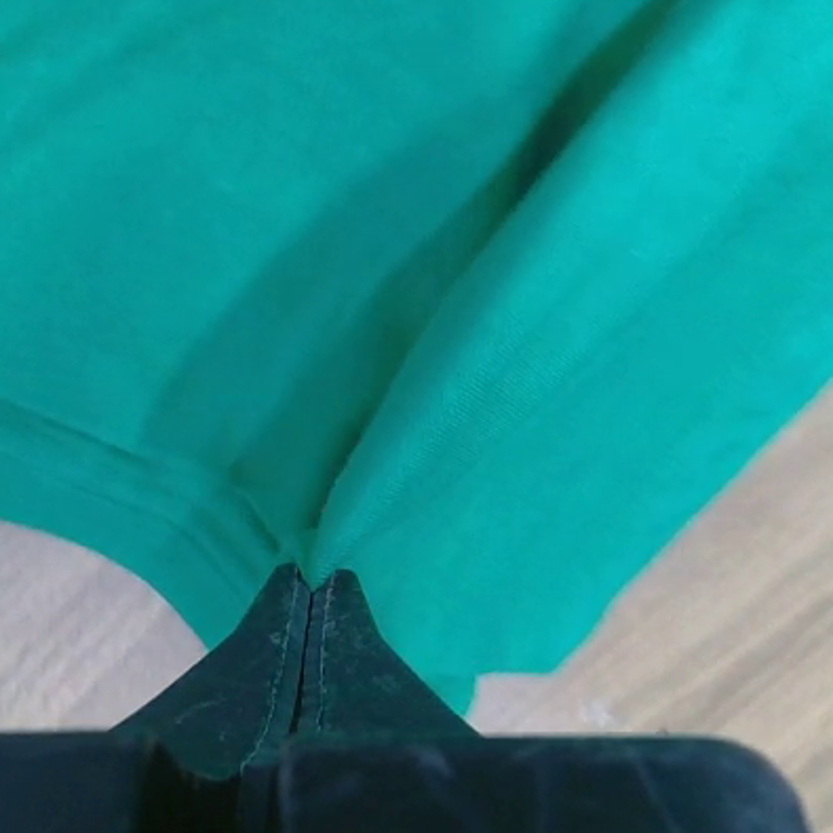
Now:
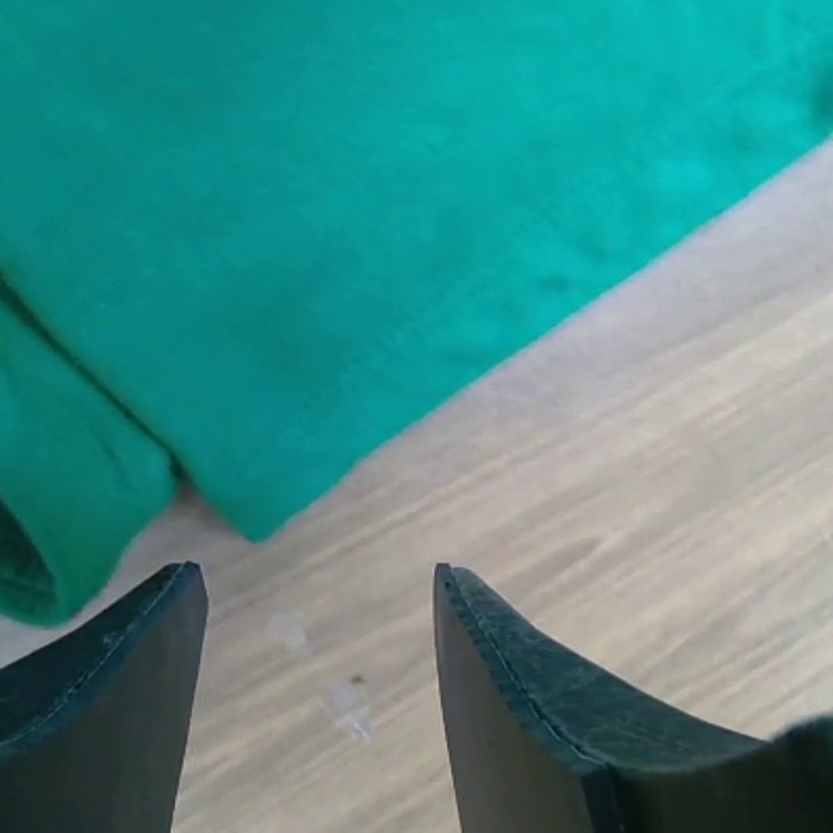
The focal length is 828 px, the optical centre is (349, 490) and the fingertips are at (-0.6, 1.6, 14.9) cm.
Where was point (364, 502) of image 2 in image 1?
[623, 624]
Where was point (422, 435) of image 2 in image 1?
[656, 570]
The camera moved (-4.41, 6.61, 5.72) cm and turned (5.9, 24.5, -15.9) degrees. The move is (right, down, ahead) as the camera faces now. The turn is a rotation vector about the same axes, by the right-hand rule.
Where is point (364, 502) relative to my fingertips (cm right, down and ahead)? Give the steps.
Same point in image 1: (623, 624)
Lens distortion: small
Without the rotation = (623, 624) rotated by (-5.9, -24.5, 15.9) degrees = (207, 728)
Parallax in y = 728 - 502 = 226 px
Pixels from centre = 728 - 490 = 238 px
Depth = (focal length * move down - pixels from centre * move ahead) / parallax = (828 * 6.61 - 238 * 5.72) / 226 = (5473.08 - 1361.36) / 226 = 4111.72 / 226 = 18.2 cm
Right of the camera = (x - centre x) * depth / focal length = (364 - 349) * 18.2 / 828 = 0.3 cm
Down from the camera = (y - centre y) * depth / focal length = (502 - 490) * 18.2 / 828 = 0.3 cm
From the fingertips = (right, down, depth) - fingertips = (0.3, 0.3, 18.2) - (-0.6, 1.6, 14.9) = (0.9, -1.3, 3.3) cm
Between the fingers? no
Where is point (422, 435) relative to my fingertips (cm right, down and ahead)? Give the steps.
Same point in image 1: (656, 570)
Lens distortion: small
Without the rotation = (656, 570) rotated by (-5.9, -24.5, 15.9) degrees = (251, 681)
Parallax in y = 681 - 435 = 246 px
Pixels from centre = 681 - 490 = 191 px
Depth = (focal length * move down - pixels from centre * move ahead) / parallax = (828 * 6.61 - 191 * 5.72) / 246 = (5473.08 - 1092.52) / 246 = 4380.56 / 246 = 17.8 cm
Right of the camera = (x - centre x) * depth / focal length = (422 - 349) * 17.8 / 828 = 1.6 cm
Down from the camera = (y - centre y) * depth / focal length = (435 - 490) * 17.8 / 828 = -1.2 cm
From the fingertips = (right, down, depth) - fingertips = (1.6, -1.2, 17.8) - (-0.6, 1.6, 14.9) = (2.2, -2.8, 2.9) cm
Between the fingers? no
